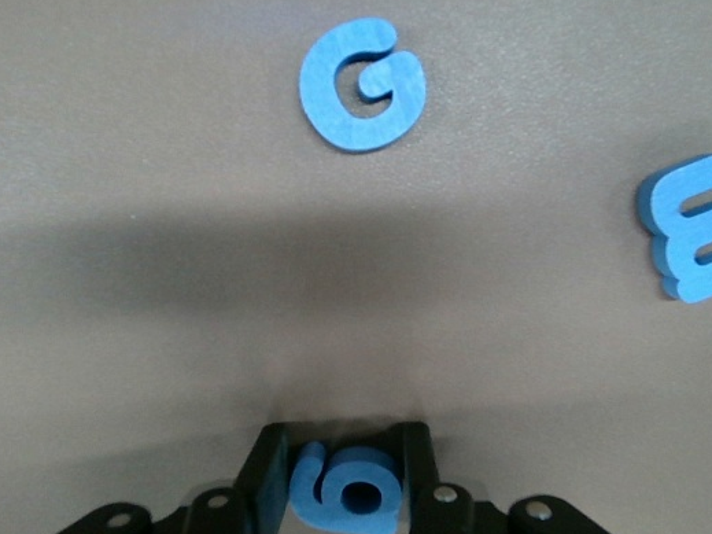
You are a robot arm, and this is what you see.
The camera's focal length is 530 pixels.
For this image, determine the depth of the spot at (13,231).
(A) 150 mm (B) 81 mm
A
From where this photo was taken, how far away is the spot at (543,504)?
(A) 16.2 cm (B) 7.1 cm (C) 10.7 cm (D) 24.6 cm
C
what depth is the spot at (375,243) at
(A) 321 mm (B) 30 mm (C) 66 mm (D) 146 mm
D
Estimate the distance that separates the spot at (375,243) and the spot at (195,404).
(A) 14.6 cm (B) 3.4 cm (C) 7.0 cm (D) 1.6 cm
C
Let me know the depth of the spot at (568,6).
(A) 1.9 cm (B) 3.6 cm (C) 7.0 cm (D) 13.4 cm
D
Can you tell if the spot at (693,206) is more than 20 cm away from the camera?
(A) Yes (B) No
B
